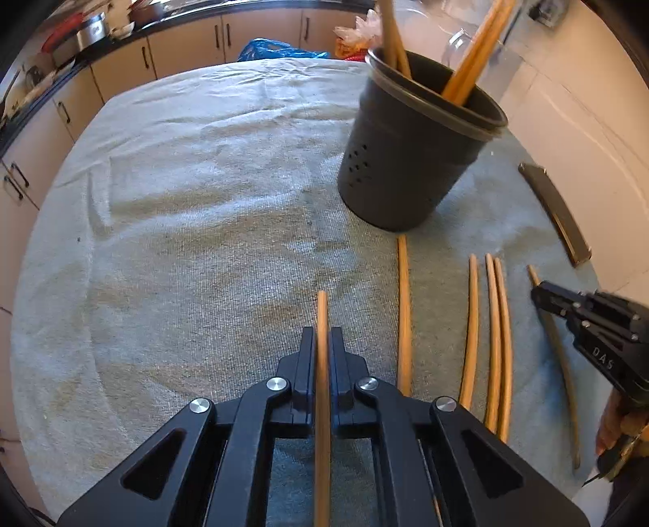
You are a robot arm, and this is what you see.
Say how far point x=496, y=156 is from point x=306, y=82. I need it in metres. Around 0.267 metres, point to point.
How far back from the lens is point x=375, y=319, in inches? Looks like 5.4 inches.
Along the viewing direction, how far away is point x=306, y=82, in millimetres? Roughly 254 millimetres.
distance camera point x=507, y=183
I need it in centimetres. Roughly 22.3 centimetres.
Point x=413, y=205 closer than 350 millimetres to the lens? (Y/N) Y
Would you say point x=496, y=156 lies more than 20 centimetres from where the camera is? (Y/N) Y
